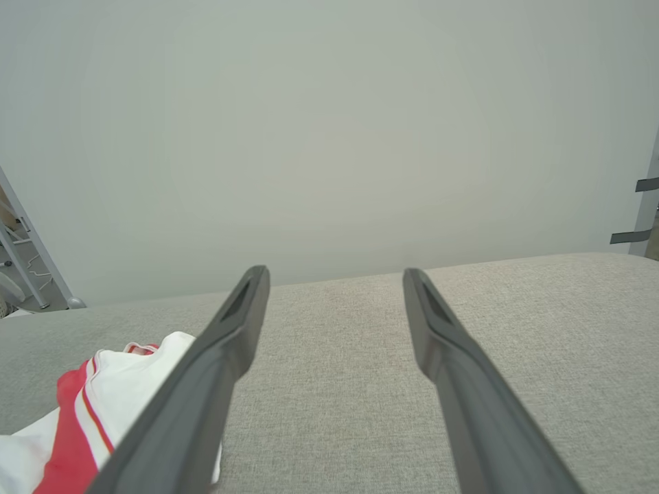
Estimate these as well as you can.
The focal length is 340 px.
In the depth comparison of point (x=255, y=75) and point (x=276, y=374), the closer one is point (x=276, y=374).
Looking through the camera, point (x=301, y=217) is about 57.4 centimeters away.
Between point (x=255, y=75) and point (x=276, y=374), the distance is 41.2 centimeters.
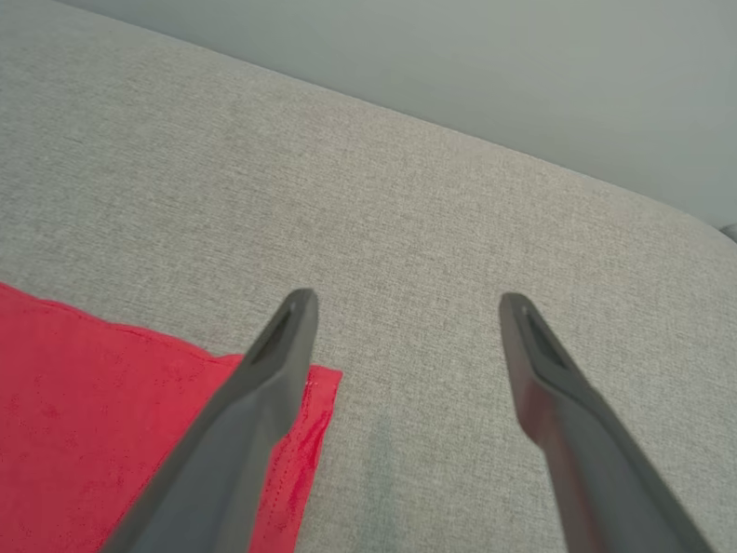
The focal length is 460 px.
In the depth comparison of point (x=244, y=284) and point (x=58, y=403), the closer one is point (x=58, y=403).
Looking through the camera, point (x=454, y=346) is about 22.8 centimeters away.
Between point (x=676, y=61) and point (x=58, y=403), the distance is 45.5 centimeters.
